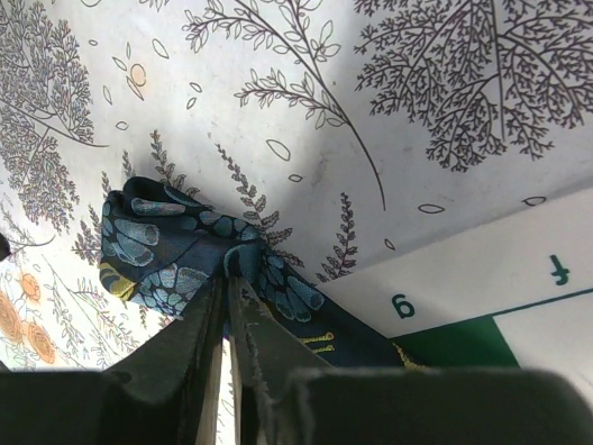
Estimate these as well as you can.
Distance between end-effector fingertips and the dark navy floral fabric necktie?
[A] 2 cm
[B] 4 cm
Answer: A
